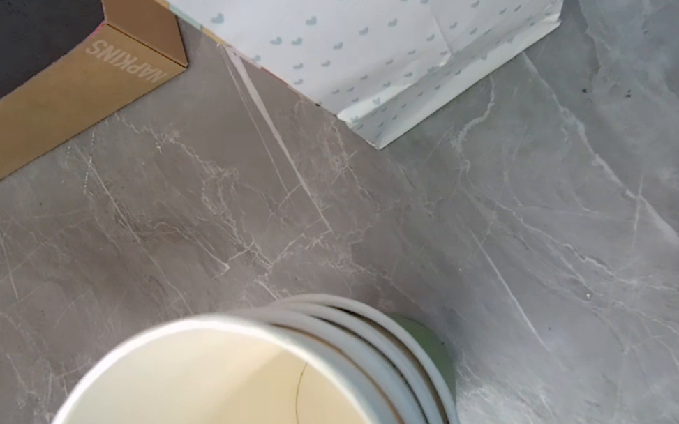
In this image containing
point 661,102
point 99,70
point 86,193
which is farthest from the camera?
point 86,193

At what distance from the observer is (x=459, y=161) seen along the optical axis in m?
0.242

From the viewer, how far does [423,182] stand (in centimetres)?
24.9

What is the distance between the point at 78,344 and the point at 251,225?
146 millimetres

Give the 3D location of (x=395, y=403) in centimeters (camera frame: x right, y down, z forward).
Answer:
(1.2, 3.7, 9.6)

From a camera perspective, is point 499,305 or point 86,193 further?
point 86,193

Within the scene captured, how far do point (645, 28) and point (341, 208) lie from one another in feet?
0.580

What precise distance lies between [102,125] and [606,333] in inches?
13.02

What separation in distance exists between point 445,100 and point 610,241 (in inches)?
4.14

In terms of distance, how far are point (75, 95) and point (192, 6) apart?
0.704 ft

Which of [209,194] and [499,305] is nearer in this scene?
[499,305]

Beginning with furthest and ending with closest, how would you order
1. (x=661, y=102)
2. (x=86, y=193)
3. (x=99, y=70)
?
1. (x=86, y=193)
2. (x=99, y=70)
3. (x=661, y=102)

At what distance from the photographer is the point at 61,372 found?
33.9 centimetres

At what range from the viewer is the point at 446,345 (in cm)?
23.6

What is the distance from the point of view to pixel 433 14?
16.8 centimetres

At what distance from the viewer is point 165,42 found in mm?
302

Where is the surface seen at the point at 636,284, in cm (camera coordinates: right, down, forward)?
(14.1, 3.2, 20.2)

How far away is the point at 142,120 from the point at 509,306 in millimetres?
254

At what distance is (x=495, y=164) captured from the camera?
0.234 m

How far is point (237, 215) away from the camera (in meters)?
0.294

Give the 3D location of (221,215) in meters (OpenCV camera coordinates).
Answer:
(-0.069, 0.002, 0.299)

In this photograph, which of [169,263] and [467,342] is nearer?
[467,342]

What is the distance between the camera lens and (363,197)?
0.263 meters
